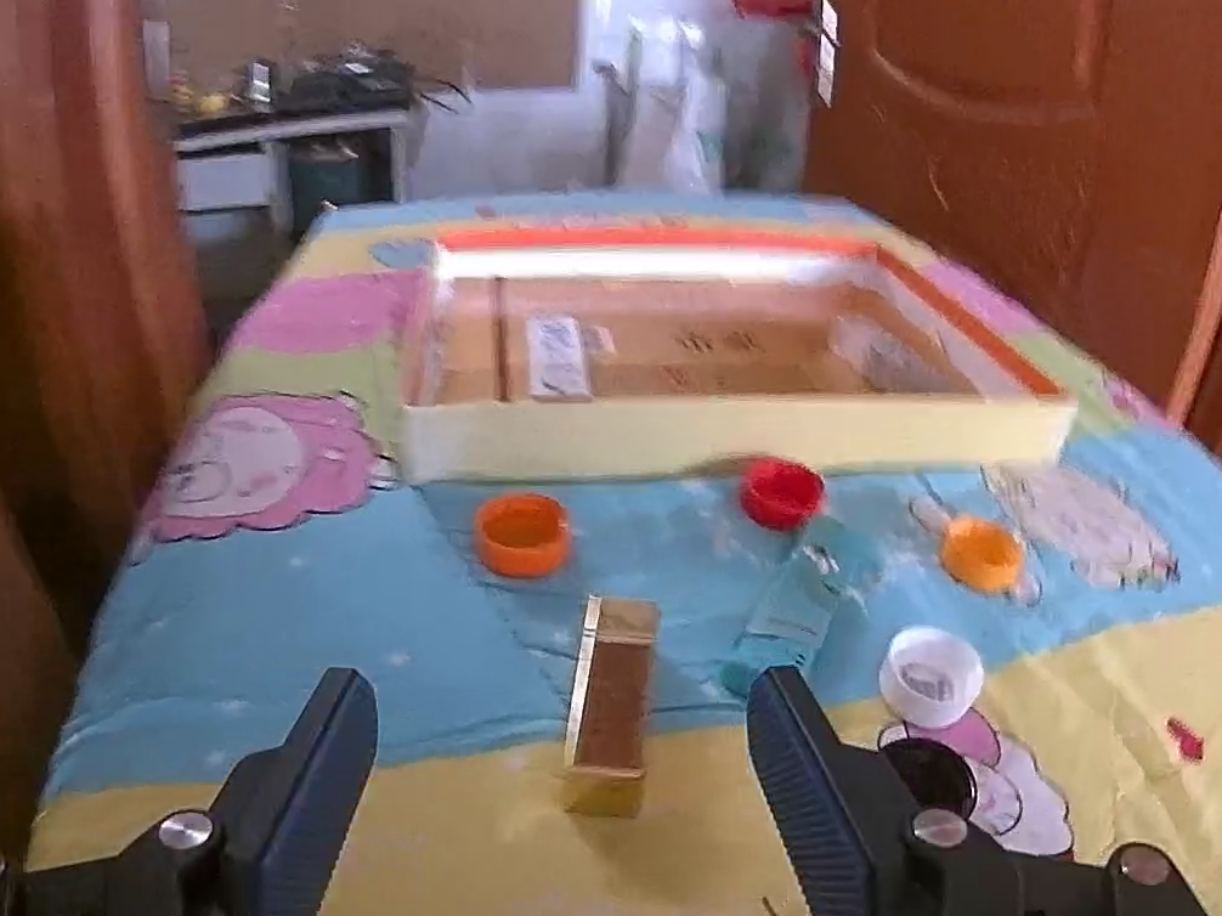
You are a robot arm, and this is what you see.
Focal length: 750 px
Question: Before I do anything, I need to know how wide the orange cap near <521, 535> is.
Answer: Probably around 30 millimetres.

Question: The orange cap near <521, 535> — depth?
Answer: Approximately 244 millimetres.

